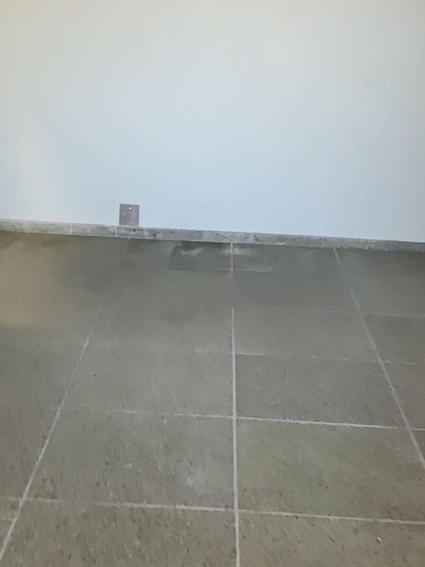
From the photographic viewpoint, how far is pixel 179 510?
9.29 ft

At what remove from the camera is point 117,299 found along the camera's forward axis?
4.73m

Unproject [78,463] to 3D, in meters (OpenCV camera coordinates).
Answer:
(-0.46, 0.62, 3.08)

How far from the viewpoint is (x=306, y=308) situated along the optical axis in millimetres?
4761

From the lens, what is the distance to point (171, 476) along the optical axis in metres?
3.03

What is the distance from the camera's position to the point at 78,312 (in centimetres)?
452

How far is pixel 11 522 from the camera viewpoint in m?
2.71

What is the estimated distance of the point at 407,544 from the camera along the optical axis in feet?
8.96

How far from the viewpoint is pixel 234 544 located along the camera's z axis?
2.68 metres

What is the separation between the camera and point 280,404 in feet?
11.9
